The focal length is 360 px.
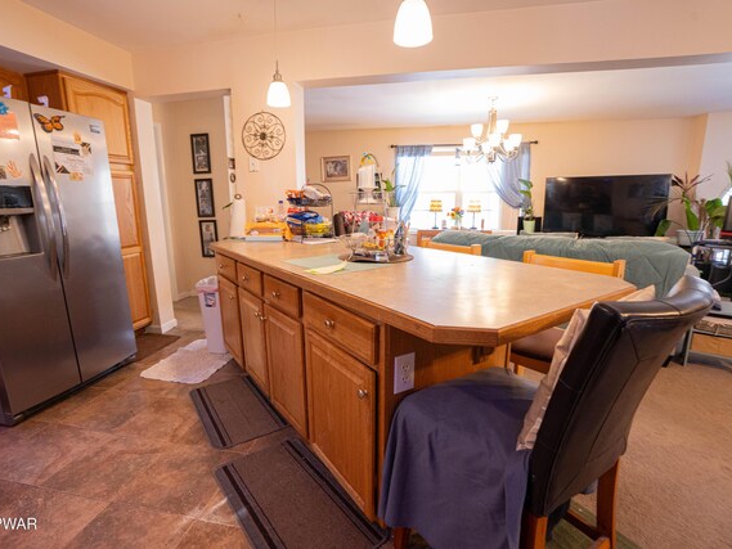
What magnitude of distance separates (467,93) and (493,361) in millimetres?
3709

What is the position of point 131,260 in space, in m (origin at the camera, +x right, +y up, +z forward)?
(-1.96, 0.12, 2.91)

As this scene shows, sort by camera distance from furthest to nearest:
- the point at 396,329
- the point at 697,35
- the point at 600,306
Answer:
the point at 697,35
the point at 396,329
the point at 600,306

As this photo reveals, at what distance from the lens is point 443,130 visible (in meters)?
6.10

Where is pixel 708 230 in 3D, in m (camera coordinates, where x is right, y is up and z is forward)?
(4.89, 0.63, 5.32)

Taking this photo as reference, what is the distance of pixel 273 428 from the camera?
6.01 feet

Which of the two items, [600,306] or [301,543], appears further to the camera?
[301,543]

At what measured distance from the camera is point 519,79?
3.59 m

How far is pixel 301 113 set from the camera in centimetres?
277

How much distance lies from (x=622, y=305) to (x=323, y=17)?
8.36 ft

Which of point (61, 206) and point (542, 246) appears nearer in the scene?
point (61, 206)

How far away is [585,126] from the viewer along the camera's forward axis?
19.2ft

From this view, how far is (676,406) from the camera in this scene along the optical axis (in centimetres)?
209

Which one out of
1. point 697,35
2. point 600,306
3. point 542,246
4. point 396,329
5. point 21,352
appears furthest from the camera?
point 542,246

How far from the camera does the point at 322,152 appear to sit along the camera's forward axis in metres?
6.36

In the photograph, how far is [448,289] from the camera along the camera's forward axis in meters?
1.06

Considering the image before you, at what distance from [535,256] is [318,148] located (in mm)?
5370

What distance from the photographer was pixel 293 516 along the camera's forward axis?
1.32 m

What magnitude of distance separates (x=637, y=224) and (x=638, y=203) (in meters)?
0.31

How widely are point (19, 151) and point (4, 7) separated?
0.92m

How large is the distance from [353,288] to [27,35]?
2680 mm

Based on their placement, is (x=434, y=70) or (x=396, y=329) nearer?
(x=396, y=329)

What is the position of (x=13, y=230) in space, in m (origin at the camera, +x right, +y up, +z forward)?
(-1.89, 0.23, 1.84)
